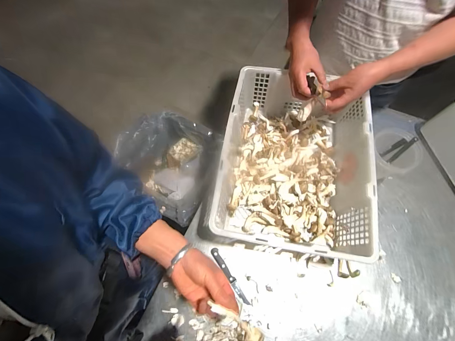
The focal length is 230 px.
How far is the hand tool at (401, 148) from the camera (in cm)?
62.2
